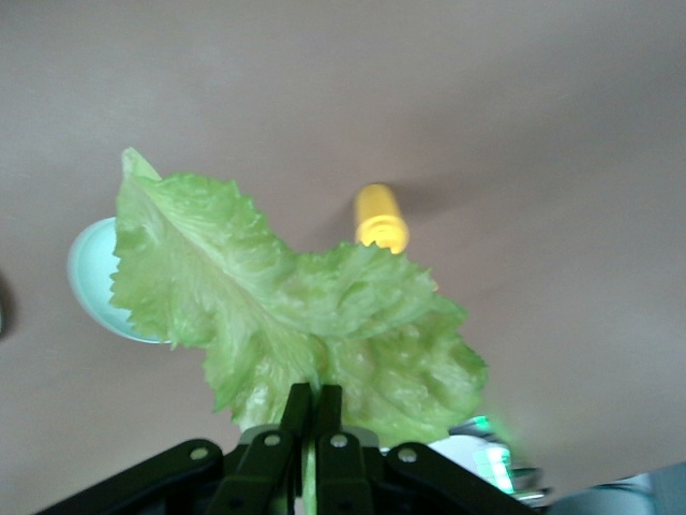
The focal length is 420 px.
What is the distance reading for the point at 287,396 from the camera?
15.0 centimetres

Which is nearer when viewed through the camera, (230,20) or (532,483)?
(230,20)

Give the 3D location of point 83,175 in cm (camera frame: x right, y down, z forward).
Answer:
(-34.0, -10.9, 53.3)

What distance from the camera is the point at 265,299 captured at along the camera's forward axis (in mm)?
151

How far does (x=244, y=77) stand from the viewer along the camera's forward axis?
1.588 ft

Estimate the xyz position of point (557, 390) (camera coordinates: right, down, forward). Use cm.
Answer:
(35.4, 21.8, 68.6)

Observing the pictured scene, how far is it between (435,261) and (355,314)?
1.480ft

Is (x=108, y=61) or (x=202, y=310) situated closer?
(x=202, y=310)

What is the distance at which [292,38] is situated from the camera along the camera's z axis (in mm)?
467

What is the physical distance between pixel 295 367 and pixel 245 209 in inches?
2.38

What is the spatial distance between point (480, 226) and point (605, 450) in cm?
51.8

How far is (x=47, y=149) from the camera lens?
0.519 metres

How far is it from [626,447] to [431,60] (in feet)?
2.463

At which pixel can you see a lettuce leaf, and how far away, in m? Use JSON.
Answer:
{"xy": [288, 317], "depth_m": 0.151}

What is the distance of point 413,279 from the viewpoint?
0.514 feet

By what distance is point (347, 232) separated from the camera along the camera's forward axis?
22.32 inches

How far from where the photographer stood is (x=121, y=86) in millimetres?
487

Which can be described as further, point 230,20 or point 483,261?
point 483,261
